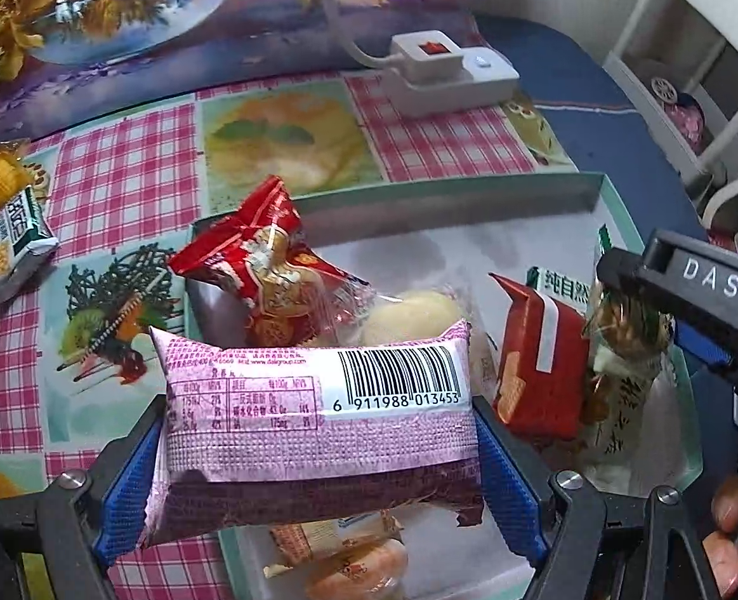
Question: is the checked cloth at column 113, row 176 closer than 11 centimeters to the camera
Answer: no

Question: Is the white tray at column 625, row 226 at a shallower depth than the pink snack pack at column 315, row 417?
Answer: no

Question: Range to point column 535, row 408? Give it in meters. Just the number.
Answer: 0.160

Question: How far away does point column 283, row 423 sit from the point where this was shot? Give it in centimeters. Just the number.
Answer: 8.7

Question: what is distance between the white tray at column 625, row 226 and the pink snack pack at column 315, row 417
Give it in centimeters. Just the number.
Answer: 26.8

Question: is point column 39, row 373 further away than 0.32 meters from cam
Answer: no

